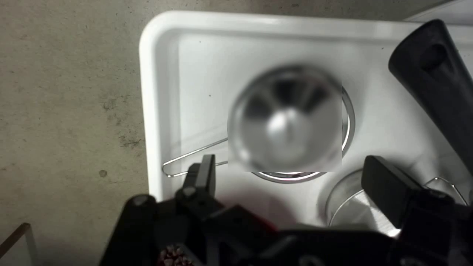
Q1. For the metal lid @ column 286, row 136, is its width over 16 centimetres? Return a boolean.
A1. false

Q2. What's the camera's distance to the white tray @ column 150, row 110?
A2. approx. 22.4 centimetres

